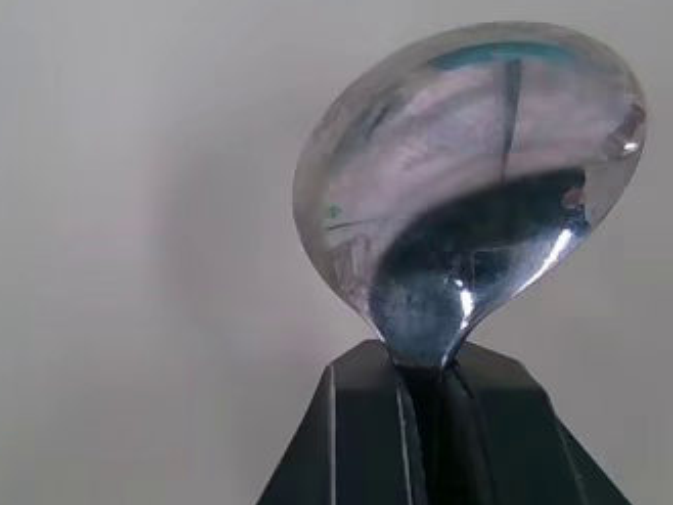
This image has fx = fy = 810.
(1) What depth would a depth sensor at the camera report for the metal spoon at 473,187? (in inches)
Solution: 3.6 in
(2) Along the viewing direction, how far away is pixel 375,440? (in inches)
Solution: 2.9 in
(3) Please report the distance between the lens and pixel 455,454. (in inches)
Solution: 3.0 in
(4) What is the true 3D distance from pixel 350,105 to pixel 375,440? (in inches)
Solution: 1.9 in
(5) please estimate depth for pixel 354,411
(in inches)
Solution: 3.0 in
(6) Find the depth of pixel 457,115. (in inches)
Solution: 3.8 in
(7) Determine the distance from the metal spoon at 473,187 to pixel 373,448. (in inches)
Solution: 1.4 in
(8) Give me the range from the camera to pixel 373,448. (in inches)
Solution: 2.8 in
